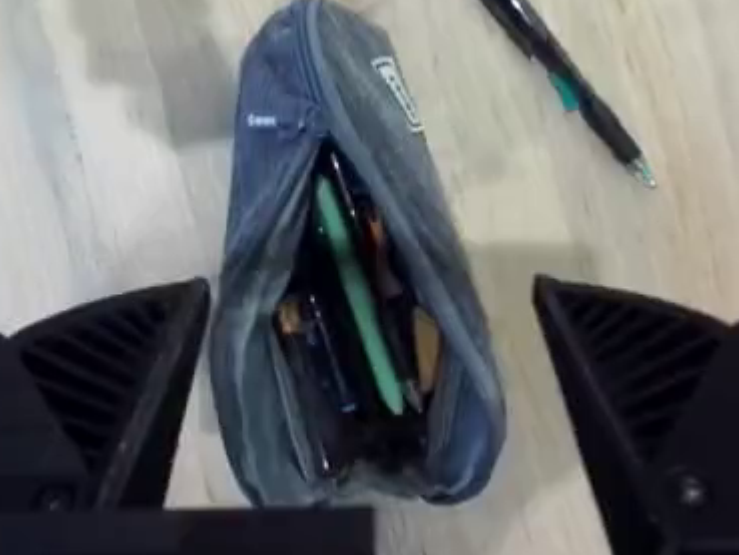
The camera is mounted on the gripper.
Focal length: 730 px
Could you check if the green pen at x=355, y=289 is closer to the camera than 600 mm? Yep
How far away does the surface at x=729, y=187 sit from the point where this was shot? 375 mm
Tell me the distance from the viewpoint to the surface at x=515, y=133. 369 mm
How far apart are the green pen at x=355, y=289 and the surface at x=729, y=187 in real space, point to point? 203 mm
